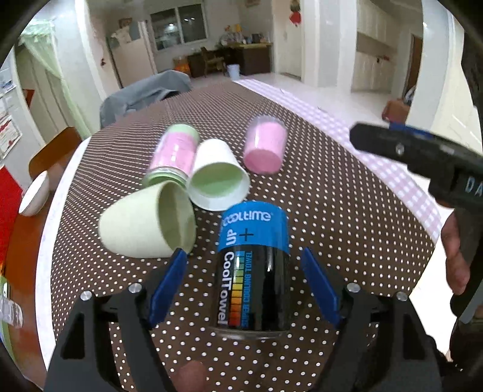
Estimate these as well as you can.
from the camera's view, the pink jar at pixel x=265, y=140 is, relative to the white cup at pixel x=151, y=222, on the right.
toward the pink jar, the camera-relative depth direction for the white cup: farther
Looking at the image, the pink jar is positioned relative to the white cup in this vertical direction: up.
